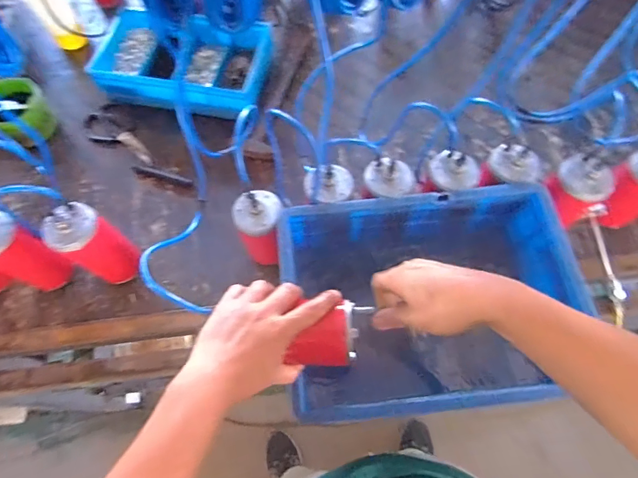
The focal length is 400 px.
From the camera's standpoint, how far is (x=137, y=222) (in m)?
0.744

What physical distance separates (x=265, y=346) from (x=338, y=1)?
404mm

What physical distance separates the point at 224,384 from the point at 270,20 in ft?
2.460

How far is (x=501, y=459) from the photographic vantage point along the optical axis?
4.210 ft

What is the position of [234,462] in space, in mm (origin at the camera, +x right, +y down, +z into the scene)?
(-277, 729, 1294)

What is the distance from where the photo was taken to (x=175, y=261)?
2.350ft

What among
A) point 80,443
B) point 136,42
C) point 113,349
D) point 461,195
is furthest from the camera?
point 80,443

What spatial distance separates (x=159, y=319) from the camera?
66.4 cm

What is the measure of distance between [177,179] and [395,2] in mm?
498

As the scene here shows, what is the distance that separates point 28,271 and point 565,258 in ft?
2.786

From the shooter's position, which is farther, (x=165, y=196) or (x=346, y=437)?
(x=346, y=437)

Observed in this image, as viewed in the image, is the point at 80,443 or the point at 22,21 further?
the point at 80,443

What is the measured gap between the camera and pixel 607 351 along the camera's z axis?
1.079 feet

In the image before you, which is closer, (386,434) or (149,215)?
(149,215)

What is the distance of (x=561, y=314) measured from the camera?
0.348 meters

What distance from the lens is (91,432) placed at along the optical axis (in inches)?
54.72

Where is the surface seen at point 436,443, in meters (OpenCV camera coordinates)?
(0.367, 0.643, 1.268)

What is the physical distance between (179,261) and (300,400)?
0.355m

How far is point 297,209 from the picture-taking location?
0.585m

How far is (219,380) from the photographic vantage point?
381 mm

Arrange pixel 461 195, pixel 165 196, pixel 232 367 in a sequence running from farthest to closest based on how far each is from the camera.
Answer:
pixel 165 196 → pixel 461 195 → pixel 232 367

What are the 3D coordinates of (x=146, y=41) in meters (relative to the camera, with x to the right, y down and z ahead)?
(-0.372, -0.426, 0.850)

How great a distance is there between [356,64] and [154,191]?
49.8 cm
